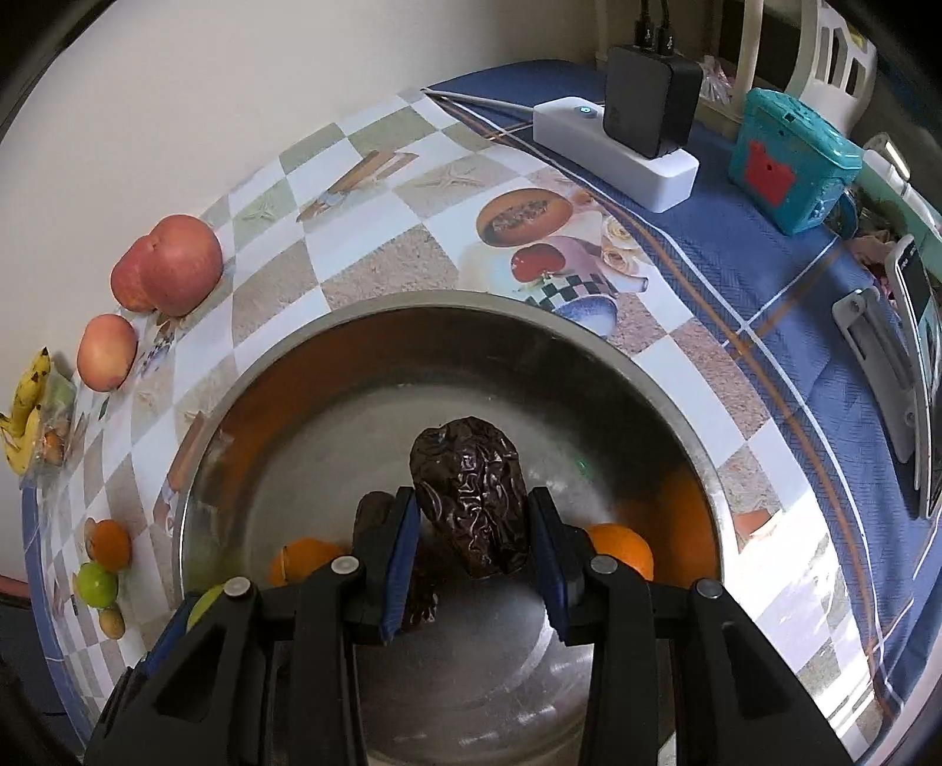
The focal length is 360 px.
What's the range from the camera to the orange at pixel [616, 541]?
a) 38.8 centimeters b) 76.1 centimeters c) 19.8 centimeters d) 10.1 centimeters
d
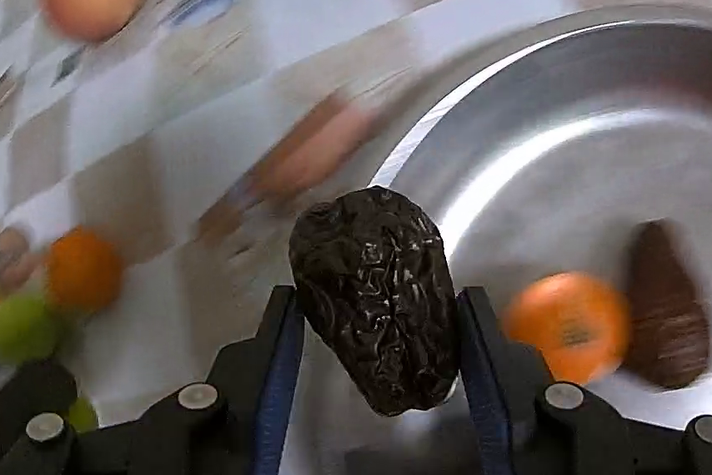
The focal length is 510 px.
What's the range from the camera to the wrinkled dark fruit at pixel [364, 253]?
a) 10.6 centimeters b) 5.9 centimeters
a
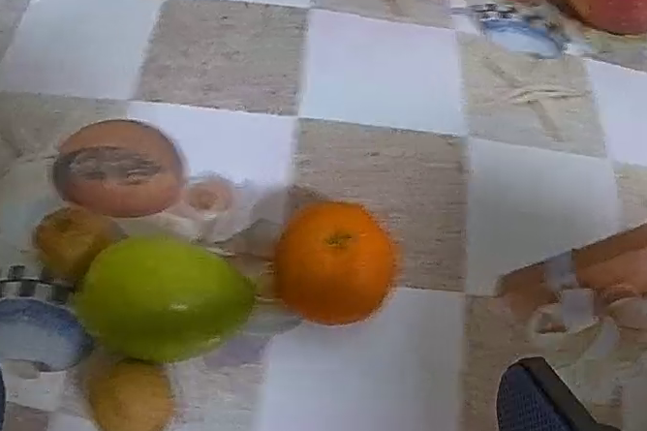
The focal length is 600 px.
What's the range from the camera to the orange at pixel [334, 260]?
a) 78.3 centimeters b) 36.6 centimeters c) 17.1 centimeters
c
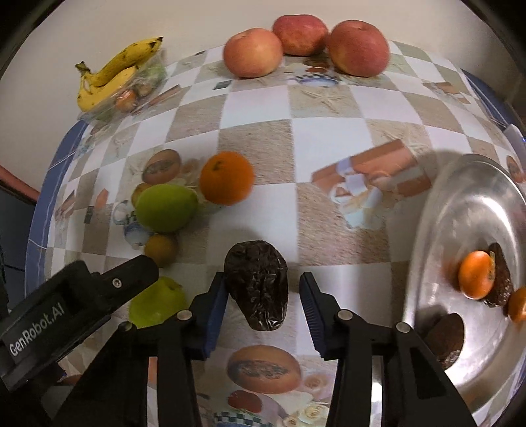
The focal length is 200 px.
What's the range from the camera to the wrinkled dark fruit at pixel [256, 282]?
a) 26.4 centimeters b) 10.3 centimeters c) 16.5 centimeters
b
